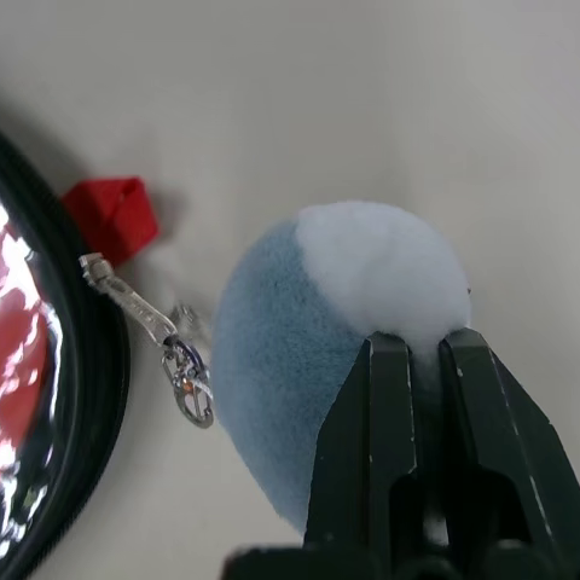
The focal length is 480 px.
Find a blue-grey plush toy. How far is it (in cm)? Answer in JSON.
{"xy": [351, 271], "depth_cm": 9.7}
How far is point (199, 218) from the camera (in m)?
0.161
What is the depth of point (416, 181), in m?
0.155
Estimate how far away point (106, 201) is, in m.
0.149
